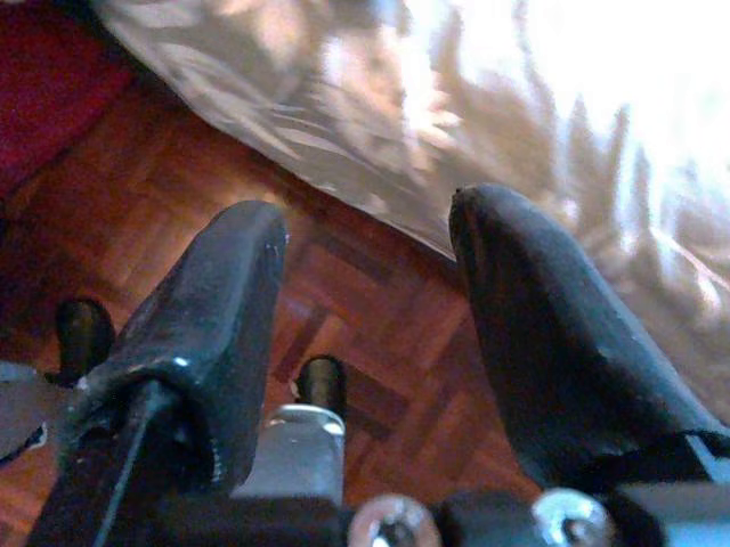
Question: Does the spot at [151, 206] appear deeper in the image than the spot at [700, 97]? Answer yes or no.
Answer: Yes

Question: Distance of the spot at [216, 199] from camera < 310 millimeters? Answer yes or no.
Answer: No

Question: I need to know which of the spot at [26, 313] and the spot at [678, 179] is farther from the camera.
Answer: spot at [26, 313]

